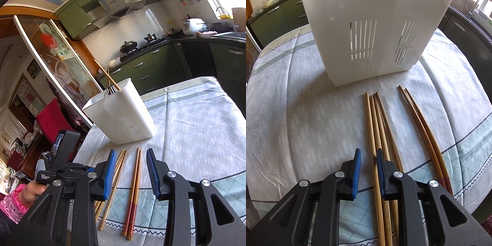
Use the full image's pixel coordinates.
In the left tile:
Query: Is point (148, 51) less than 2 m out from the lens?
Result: yes
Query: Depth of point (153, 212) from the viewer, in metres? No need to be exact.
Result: 0.16 m
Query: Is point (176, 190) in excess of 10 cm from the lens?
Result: no
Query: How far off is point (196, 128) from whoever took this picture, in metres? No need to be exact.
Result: 0.24 m
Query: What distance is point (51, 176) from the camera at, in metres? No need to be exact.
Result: 0.16 m
